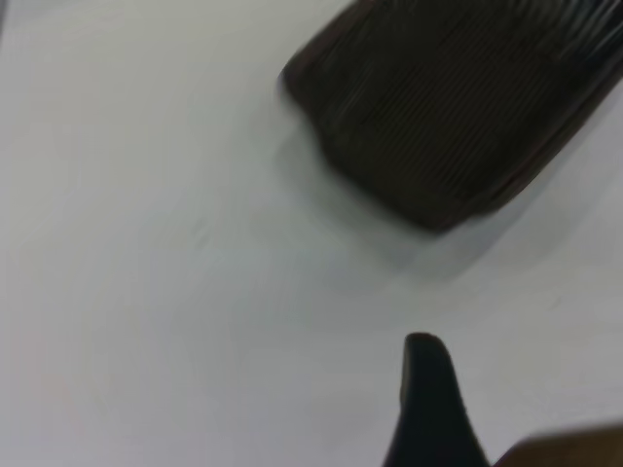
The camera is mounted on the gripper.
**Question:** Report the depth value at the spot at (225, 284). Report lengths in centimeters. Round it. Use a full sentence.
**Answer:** The distance between the lens and the spot at (225, 284) is 49 cm.

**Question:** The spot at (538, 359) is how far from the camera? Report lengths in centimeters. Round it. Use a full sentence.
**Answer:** The spot at (538, 359) lies at roughly 45 cm from the camera.

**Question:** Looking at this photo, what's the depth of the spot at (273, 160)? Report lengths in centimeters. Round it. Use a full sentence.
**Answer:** From the lens, the spot at (273, 160) is about 54 cm away.

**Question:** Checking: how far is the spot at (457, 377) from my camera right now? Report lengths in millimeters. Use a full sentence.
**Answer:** Along the camera's viewing axis, the spot at (457, 377) is 444 mm out.

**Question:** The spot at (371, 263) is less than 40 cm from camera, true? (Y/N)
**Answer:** N.

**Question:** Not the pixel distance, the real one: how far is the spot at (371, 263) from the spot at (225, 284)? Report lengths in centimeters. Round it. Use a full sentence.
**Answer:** The estimated distance from the spot at (225, 284) to the spot at (371, 263) is 12 cm.

